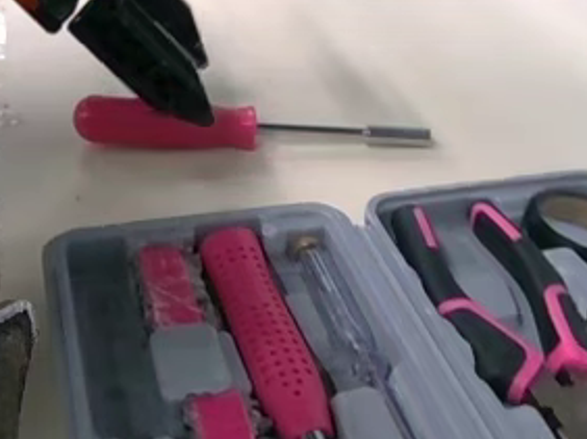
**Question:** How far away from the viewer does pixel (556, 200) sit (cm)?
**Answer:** 35.2 centimeters

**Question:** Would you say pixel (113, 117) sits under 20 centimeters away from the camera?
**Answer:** nope

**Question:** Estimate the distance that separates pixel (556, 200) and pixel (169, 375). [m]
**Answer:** 0.185 meters

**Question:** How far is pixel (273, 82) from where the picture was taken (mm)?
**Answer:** 475 millimeters

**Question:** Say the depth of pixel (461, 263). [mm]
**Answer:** 326 millimeters

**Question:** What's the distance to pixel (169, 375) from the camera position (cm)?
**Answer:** 25.9 centimeters

